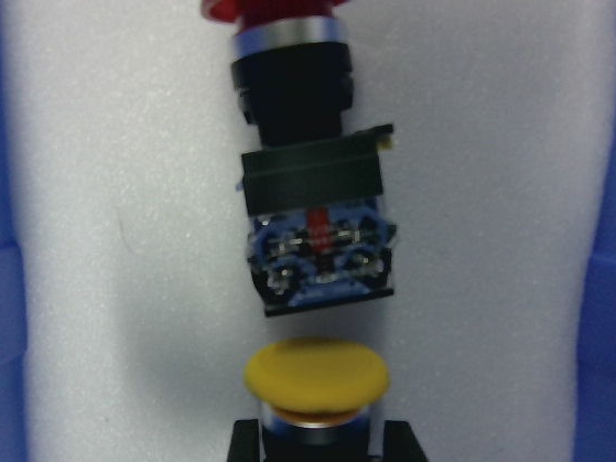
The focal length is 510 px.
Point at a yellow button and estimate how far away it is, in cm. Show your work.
Location: (304, 375)
Edge pixels: (245, 375), (387, 375)
Apparent size = 387 − 245 = 142 px
Real size ≈ 3.7 cm
Distance from the camera = focal length × real size ÷ apparent size = 510 × 3.7 ÷ 142 = 13.3 cm
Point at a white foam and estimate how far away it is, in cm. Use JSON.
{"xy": [496, 88], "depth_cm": 14.5}
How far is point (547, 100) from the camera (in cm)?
14.6
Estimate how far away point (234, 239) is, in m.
0.152
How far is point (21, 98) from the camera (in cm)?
14.4
